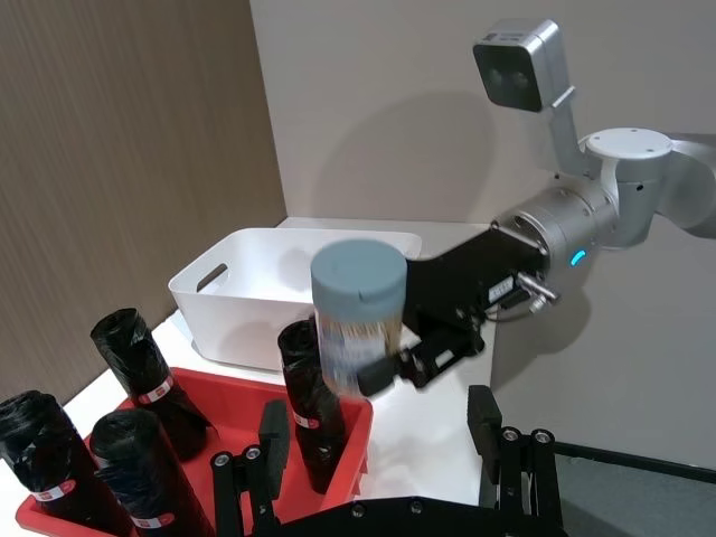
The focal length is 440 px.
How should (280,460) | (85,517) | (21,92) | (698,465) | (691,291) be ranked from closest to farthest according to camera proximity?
(280,460)
(85,517)
(21,92)
(691,291)
(698,465)

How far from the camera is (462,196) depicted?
0.89 metres

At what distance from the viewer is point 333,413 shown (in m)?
0.36

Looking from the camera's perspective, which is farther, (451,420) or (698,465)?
(698,465)

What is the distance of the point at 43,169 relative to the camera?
1.622 ft

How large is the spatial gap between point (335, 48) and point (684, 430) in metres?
1.14

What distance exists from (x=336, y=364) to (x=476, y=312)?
84 millimetres

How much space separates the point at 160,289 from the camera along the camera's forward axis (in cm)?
68.0

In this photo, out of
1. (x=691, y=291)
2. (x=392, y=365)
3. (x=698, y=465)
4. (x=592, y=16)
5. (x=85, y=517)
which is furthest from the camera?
(x=698, y=465)

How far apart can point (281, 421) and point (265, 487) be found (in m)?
0.03

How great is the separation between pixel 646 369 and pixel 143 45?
1.14 meters

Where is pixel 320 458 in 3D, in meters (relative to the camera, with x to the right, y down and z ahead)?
(-0.034, 0.166, 0.374)

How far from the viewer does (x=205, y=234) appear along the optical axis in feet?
2.53

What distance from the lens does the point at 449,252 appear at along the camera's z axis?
29.8 centimetres

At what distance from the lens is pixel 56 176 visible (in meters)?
0.51

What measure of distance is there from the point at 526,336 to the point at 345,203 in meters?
0.52

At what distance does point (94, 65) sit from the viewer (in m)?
0.55

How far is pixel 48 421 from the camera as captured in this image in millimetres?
308

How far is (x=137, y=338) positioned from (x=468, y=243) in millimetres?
286

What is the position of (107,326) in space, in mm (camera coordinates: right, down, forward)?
(-220, 55, 382)

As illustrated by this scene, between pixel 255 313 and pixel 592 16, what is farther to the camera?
pixel 592 16

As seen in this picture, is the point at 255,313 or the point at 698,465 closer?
the point at 255,313

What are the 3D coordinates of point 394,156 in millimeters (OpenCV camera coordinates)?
(69, -218, 897)
